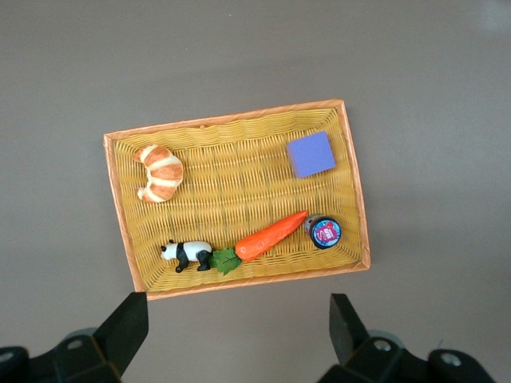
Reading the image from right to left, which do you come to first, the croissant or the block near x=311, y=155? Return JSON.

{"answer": "the block"}

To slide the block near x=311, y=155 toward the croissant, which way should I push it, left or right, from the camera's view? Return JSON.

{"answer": "left"}

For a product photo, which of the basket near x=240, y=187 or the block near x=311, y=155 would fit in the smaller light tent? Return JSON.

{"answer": "the block"}

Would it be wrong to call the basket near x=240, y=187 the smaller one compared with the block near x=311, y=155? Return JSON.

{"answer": "yes"}

